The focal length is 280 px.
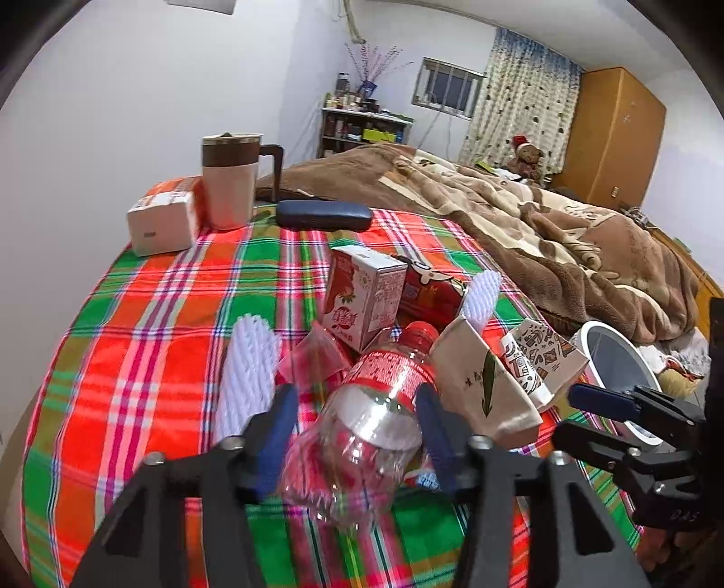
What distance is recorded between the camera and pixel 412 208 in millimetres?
603

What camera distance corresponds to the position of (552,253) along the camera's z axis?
0.757m

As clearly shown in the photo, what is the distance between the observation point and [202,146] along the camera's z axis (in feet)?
0.905

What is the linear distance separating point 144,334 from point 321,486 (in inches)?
7.98

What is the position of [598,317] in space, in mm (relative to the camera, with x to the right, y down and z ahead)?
(637, 0, 536)

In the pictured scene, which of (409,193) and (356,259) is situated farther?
(409,193)

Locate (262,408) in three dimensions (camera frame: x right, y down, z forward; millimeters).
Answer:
(-59, 55, 155)

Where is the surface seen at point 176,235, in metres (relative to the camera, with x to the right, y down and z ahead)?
(-0.228, -0.101, 0.283)

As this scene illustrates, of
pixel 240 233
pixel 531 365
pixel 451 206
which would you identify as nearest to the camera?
pixel 531 365

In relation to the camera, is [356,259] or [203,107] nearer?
[356,259]

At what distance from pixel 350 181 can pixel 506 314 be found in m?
0.459

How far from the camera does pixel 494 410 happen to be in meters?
0.143

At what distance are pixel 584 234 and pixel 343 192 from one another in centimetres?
93.3

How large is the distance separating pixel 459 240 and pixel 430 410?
0.421 meters

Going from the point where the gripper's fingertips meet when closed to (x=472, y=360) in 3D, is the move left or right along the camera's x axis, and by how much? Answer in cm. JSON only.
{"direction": "right", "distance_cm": 6.9}

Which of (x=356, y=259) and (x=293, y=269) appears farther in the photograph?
(x=293, y=269)

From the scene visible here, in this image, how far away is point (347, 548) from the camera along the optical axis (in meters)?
0.119

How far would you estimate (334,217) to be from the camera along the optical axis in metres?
0.392

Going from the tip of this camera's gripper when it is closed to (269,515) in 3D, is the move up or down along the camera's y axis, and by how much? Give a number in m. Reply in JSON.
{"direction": "down", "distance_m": 0.081}

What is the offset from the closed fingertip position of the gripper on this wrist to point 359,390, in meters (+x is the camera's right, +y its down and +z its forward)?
(0.000, 0.003, 0.012)

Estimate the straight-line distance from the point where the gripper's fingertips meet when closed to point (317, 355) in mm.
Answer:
74

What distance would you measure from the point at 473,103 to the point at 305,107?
1550mm

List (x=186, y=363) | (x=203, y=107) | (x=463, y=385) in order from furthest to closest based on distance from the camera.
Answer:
1. (x=203, y=107)
2. (x=186, y=363)
3. (x=463, y=385)

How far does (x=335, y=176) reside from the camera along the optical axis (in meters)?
0.592

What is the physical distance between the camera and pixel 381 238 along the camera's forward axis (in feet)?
1.308

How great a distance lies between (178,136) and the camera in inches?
28.78
